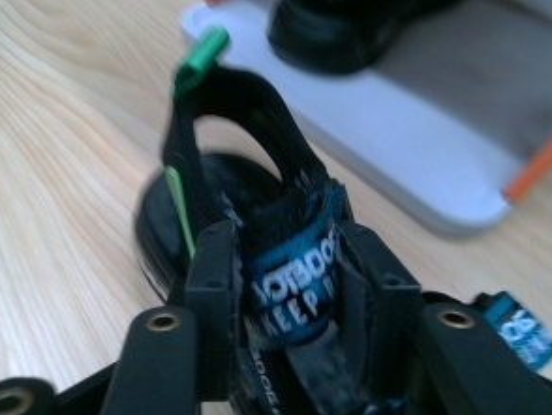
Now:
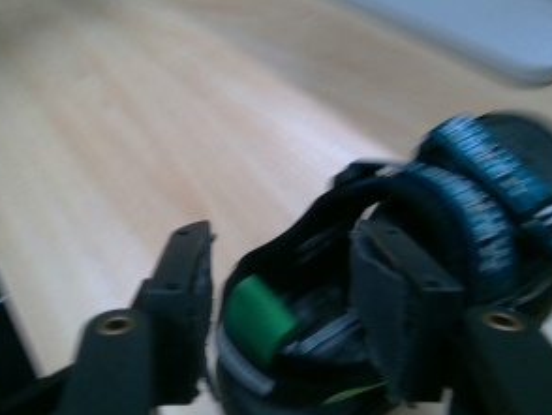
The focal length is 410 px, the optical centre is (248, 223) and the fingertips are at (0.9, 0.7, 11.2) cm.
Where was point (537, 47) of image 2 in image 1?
[458, 195]
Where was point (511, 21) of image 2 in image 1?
[431, 157]
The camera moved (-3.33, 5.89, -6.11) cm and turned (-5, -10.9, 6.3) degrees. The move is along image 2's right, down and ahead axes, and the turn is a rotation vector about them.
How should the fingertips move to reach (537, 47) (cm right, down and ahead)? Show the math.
Match in image 1: (458, 195)
Lens distortion: small
Corrected for the turn = (458, 195) rotated by (5, 10.9, -6.3) degrees = (565, 122)
Shift in y = 122 - 47 = 75 px
Pixels from centre = 122 - 223 = -101 px
Depth = (focal length × move down - pixels from centre × move ahead) / shift = (410 × 5.89 - (-101) × (-6.11)) / 75 = (2414.9 - 617.11) / 75 = 1797.79 / 75 = 24.0 cm
Right of the camera ≈ 17.2 cm
Down from the camera ≈ -10.4 cm
Offset = (right, down, depth) - fingertips = (17.2, -10.4, 24.0) - (0.9, 0.7, 11.2) = (16.3, -11.1, 12.8) cm
If I closed now, would that point be between the fingertips? no
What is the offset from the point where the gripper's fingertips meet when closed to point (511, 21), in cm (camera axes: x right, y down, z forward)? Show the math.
Match in image 1: (431, 157)
Lens distortion: small
Corrected for the turn = (431, 157) rotated by (5, 10.9, -6.3) degrees = (528, 83)
Shift in y = 83 - 21 = 62 px
Pixels from centre = 83 - 223 = -140 px
Depth = (focal length × move down - pixels from centre × move ahead) / shift = (410 × 5.89 - (-140) × (-6.11)) / 62 = (2414.9 - 855.4) / 62 = 1559.5 / 62 = 25.2 cm
Right of the camera ≈ 16.3 cm
Down from the camera ≈ -12.6 cm
Offset = (right, down, depth) - fingertips = (16.3, -12.6, 25.2) - (0.9, 0.7, 11.2) = (15.4, -13.3, 14.0) cm
If I closed now, would that point be between the fingertips? no
